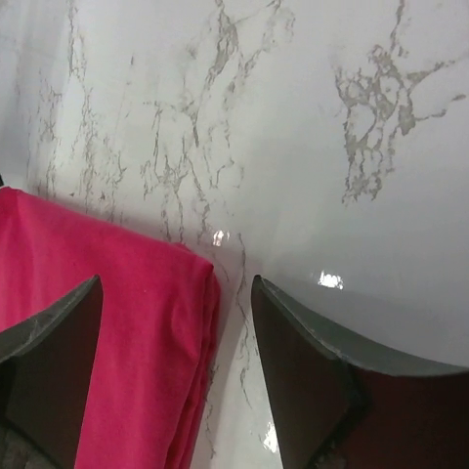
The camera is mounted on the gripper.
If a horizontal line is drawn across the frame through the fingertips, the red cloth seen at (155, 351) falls below it.
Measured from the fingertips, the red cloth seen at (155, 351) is 1.2in away.
